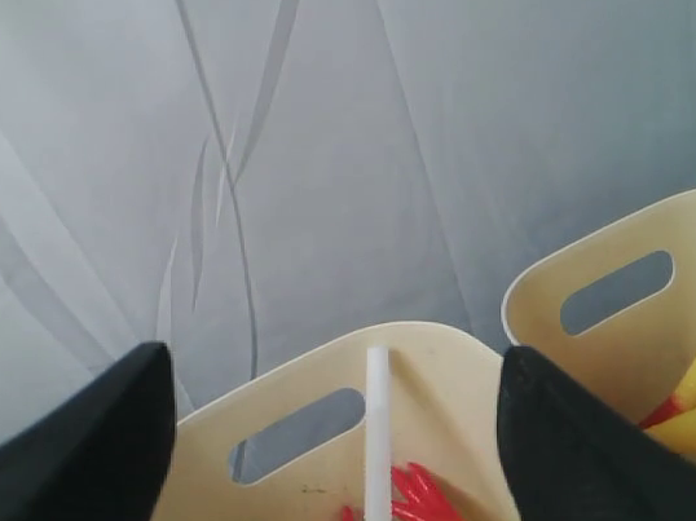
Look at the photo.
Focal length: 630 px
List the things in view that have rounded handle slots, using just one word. Bins
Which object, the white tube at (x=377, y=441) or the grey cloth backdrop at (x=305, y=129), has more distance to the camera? grey cloth backdrop
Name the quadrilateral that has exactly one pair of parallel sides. A trapezoid (or trapezium)
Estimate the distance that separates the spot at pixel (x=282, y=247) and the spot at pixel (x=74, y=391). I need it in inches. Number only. 7.5
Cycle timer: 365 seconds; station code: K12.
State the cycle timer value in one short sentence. The cycle timer is 365 seconds.
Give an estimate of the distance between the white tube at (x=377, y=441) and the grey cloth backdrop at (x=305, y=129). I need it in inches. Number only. 9.2
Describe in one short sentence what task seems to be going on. The gripper seems to be picking up or placing a white stick at a cream-coloured bin.
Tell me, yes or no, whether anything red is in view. Yes, there is.
